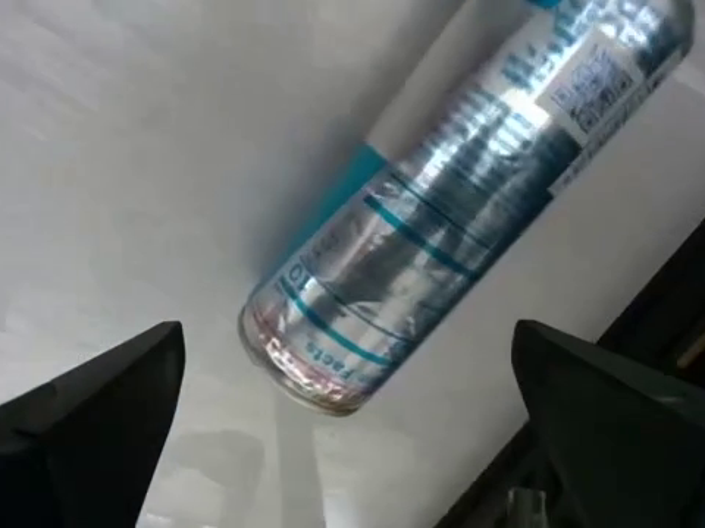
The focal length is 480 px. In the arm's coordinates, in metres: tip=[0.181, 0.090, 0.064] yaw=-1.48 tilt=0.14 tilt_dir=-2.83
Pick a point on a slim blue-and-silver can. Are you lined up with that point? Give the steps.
Slim blue-and-silver can: pixel (458, 206)
Going straight down, the gripper lands at: (344, 288)
Offset right in the image ≈ 0.029 m
Offset up in the image ≈ 0.023 m
Image right, in the arm's axes = (cos(yaw), sin(yaw)) = (cos(-1.48), sin(-1.48)) = (0.091, -0.996)
Image up, in the arm's axes = (-sin(yaw), cos(yaw)) = (0.996, 0.091)
Move = offset right × image right + offset up × image up = 0.029 × (0.091, -0.996) + 0.023 × (0.996, 0.091) = (0.026, -0.027) m
Goal = tip + move = (0.181, 0.090) + (0.026, -0.027) = (0.207, 0.063) m
Distance to move = √(0.026² + (-0.027)²) = 0.037 m
Lined up (within 0.02 m)? 0.037 ≥ 0.02, so no
